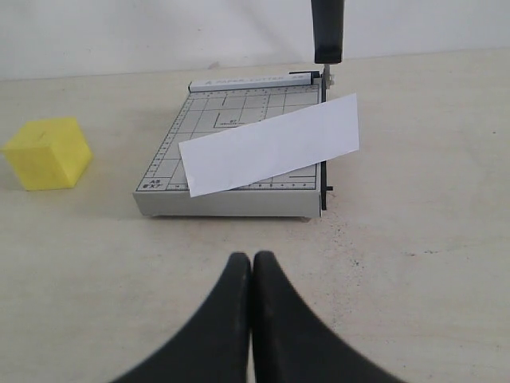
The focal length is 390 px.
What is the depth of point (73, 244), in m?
0.386
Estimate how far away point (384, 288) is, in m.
0.300
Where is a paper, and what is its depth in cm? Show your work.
Position in the image: (245, 155)
Endpoints: (185, 171), (357, 123)
Apparent size = sqrt((357 - 185)^2 + (171 - 123)^2) = 179 px
Real size ≈ 17.8 cm
Depth = focal length * real size / apparent size = 390 * 17.8 / 179 = 38.8 cm
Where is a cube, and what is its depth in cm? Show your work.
Position in the image: (49, 153)
Endpoints: (33, 121), (63, 188)
Apparent size = sqrt((63 - 33)^2 + (188 - 121)^2) = 73 px
Real size ≈ 8.8 cm
Depth = focal length * real size / apparent size = 390 * 8.8 / 73 = 47.0 cm
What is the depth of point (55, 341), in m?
0.305
